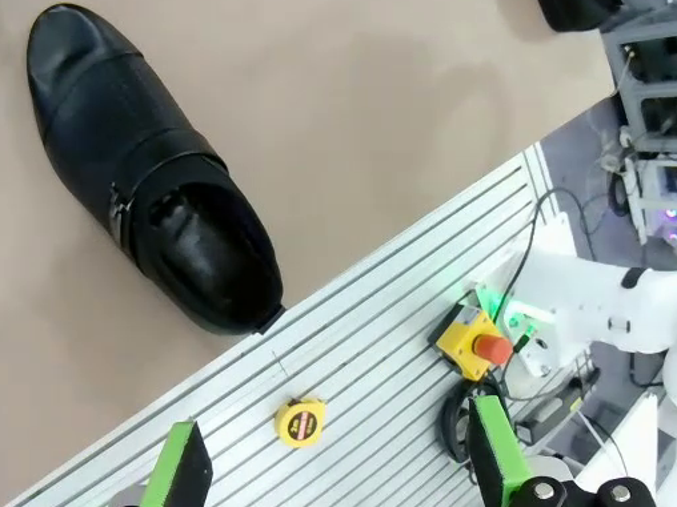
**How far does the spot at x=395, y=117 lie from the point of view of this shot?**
about 45.0 cm

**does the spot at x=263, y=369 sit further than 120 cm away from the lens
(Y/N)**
N

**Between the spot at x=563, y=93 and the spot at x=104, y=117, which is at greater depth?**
the spot at x=563, y=93

